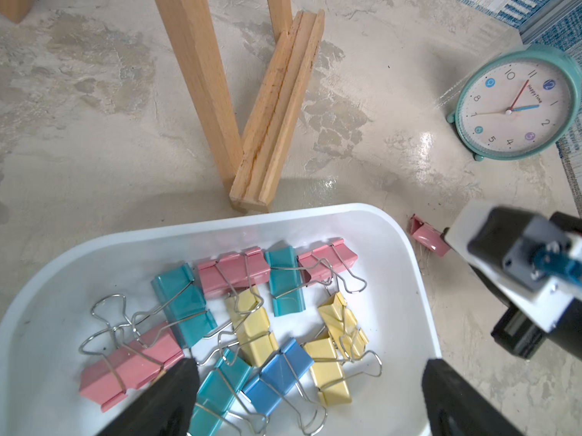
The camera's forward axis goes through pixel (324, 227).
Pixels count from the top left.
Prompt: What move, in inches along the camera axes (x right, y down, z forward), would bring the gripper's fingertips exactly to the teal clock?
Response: (9.7, -7.5, 8.4)

